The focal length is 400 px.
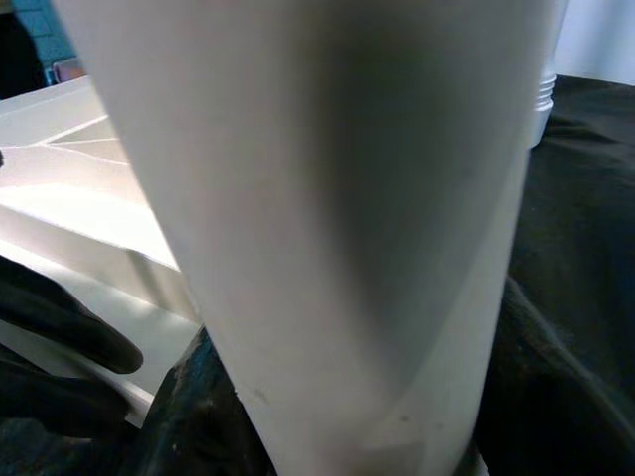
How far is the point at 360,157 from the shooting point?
4.2cm

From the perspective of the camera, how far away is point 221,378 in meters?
0.061

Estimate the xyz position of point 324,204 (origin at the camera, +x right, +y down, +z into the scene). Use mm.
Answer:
(1, -3, 43)

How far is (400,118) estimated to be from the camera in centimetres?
4.0

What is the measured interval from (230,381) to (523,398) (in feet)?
0.140

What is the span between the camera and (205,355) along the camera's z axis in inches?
2.58

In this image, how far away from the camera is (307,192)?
43mm

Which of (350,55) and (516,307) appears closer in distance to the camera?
(350,55)

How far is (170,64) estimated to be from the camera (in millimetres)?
40

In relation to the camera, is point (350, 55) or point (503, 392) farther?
point (503, 392)

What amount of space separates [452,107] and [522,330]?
38mm

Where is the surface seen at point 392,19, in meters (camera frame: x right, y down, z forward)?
(0.007, -0.019, 0.036)

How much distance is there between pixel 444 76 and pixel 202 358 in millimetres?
54

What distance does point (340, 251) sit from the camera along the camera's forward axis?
4.6 centimetres

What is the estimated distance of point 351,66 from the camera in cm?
3.8

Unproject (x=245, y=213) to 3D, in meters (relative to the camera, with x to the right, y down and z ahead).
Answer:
(-0.008, -0.002, 0.045)

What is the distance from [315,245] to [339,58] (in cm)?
2.0

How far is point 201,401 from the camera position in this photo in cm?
5.9

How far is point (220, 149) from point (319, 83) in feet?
0.041
